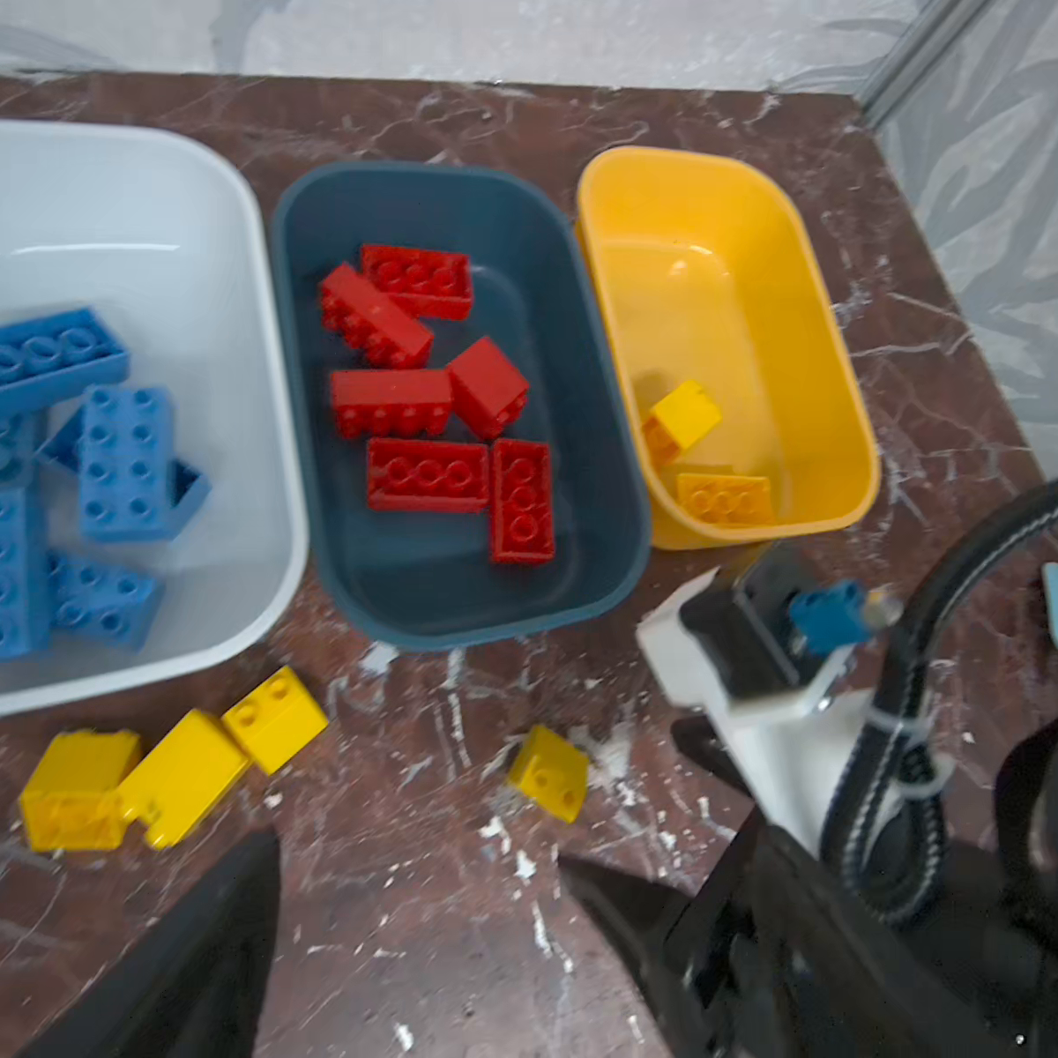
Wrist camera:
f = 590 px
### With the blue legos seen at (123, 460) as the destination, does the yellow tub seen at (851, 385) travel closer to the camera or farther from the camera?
closer

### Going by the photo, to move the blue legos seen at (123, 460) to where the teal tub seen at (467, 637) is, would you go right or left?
right

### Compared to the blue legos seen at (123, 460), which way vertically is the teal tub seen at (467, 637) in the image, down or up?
down

